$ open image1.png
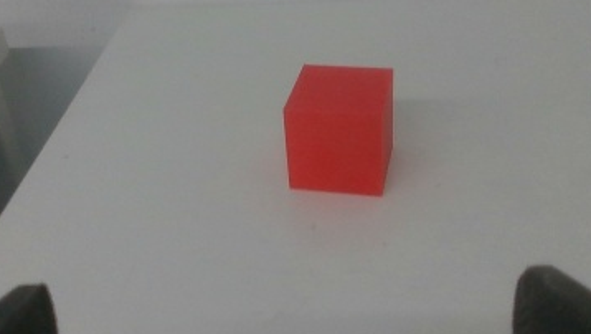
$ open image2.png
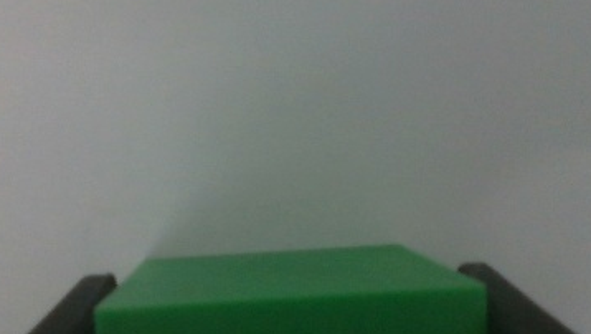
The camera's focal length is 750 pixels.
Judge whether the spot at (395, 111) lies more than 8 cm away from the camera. yes
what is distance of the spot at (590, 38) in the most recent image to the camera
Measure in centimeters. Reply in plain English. I'd say 15.3 cm.
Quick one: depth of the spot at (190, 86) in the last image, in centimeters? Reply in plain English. 14.8 cm or so.
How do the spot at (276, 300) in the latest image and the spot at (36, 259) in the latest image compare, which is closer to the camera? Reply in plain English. The spot at (276, 300) in the latest image is nearer the lens.
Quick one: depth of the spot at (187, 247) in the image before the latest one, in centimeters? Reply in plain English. Approximately 37.6 cm.
